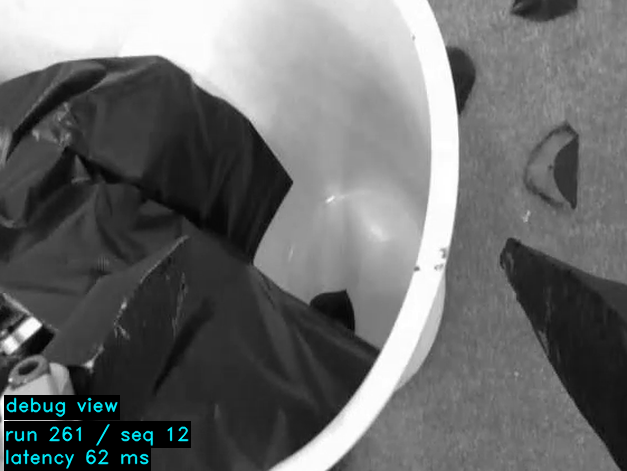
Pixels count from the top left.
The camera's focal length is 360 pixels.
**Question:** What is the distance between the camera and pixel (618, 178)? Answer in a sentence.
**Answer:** In this image, the depth of pixel (618, 178) is roughly 13.6 inches.

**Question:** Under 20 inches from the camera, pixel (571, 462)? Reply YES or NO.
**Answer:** YES.

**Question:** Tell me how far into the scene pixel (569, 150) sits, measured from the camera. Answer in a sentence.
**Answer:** The distance between the camera and pixel (569, 150) comes out to 14.4 inches.

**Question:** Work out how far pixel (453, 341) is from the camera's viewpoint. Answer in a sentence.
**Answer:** In this image, the depth of pixel (453, 341) is roughly 14.6 inches.

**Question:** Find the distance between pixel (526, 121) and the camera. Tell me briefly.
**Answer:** The camera depth at pixel (526, 121) is 15.4 inches.

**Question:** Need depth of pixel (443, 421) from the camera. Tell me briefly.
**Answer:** The depth of pixel (443, 421) is 14.1 inches.

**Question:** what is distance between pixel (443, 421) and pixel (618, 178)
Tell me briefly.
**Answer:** The Euclidean distance from pixel (443, 421) to pixel (618, 178) measures 9.4 inches.

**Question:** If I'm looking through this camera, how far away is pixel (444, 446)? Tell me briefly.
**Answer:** The z-distance from the camera to pixel (444, 446) is 13.9 inches.

